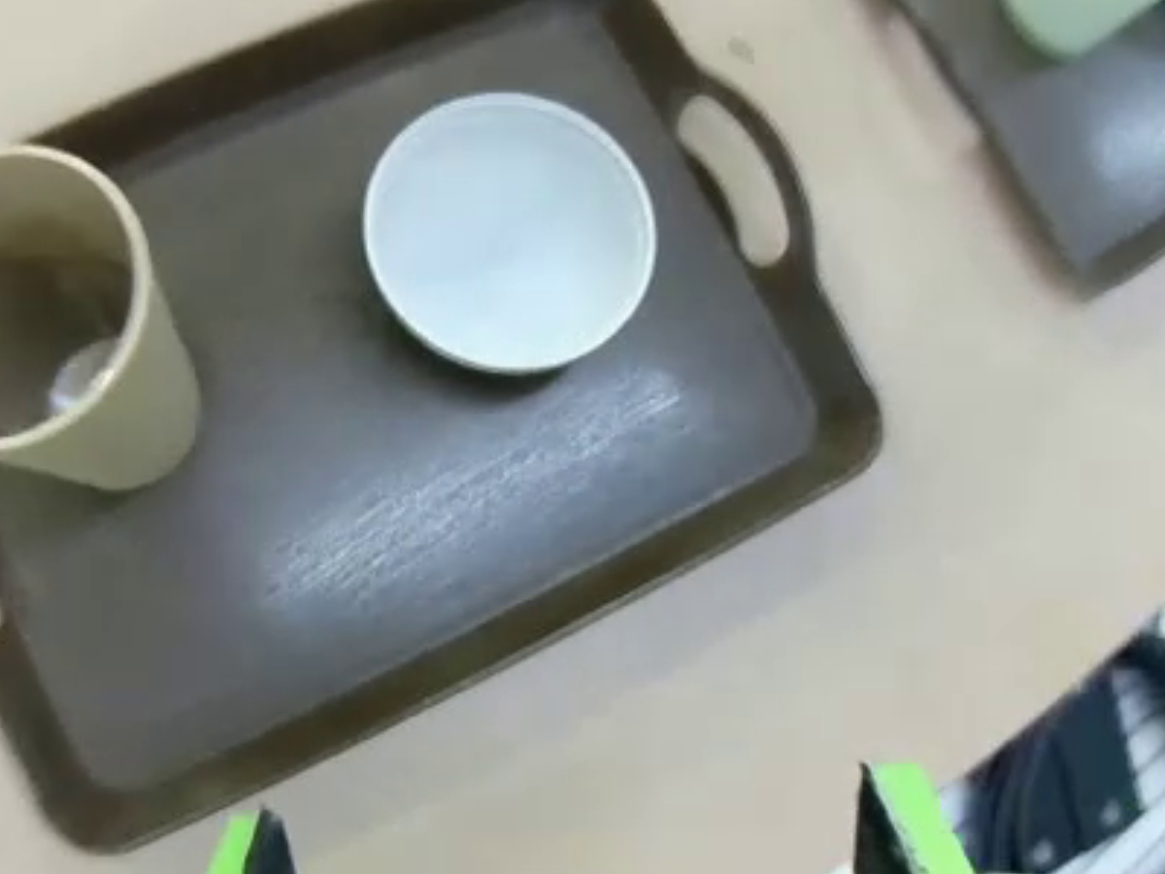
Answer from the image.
1. I'm wondering how far the white bowl near (x=505, y=234) is from the tan tumbler near (x=24, y=310). I need it in millimetres.
199
2. How wide is the white bowl near (x=505, y=234), so I know how far to open the claw? I need it in millimetres.
116
3. Guess how far the tan tumbler near (x=24, y=310) is from the lens. I need it in millimetres.
368
4. Along the viewing direction, how far away is the white bowl near (x=505, y=234)? I need it in millimetres.
443
